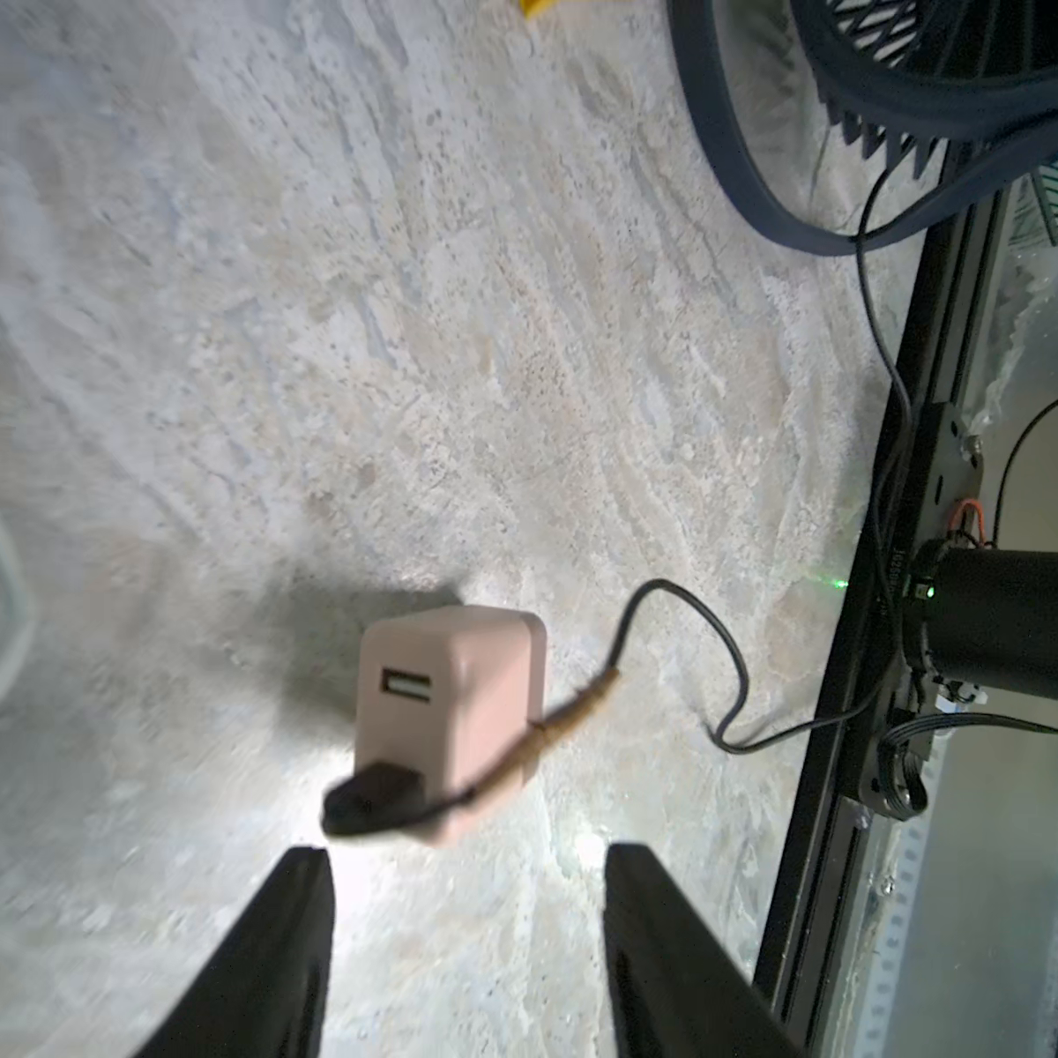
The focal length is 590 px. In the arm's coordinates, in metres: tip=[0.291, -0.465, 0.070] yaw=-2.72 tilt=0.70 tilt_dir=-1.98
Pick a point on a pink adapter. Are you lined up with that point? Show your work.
Pink adapter: pixel (445, 707)
Going straight down, the gripper lands at: (396, 800)
Error right in the picture ≈ 0.009 m
Error up in the picture ≈ 0.017 m
Picture right, in the arm's axes = (cos(yaw), sin(yaw)) = (cos(-2.72), sin(-2.72)) = (-0.912, -0.409)
Picture up, in the arm's axes = (-sin(yaw), cos(yaw)) = (0.409, -0.912)
Move = error right × picture right + error up × picture up = 0.009 × (-0.912, -0.409) + 0.017 × (0.409, -0.912) = (-0.001, -0.019) m
Target = tip + move = (0.291, -0.465) + (-0.001, -0.019) = (0.290, -0.484) m
Distance to move = √((-0.001)² + (-0.019)²) = 0.019 m
Lined up (within 0.02 m)? 0.019 < 0.02, so yes
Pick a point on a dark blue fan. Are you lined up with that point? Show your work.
Dark blue fan: pixel (931, 92)
Going straight down, the gripper lands at: (396, 800)
Error right in the picture ≈ 0.157 m
Error up in the picture ≈ 0.169 m
Picture right, in the arm's axes = (cos(yaw), sin(yaw)) = (cos(-2.72), sin(-2.72)) = (-0.912, -0.409)
Picture up, in the arm's axes = (-sin(yaw), cos(yaw)) = (0.409, -0.912)
Move = error right × picture right + error up × picture up = 0.157 × (-0.912, -0.409) + 0.169 × (0.409, -0.912) = (-0.074, -0.218) m
Target = tip + move = (0.291, -0.465) + (-0.074, -0.218) = (0.217, -0.683) m
Distance to move = √((-0.074)² + (-0.218)²) = 0.230 m
Lined up (within 0.02 m)? 0.230 ≥ 0.02, so no
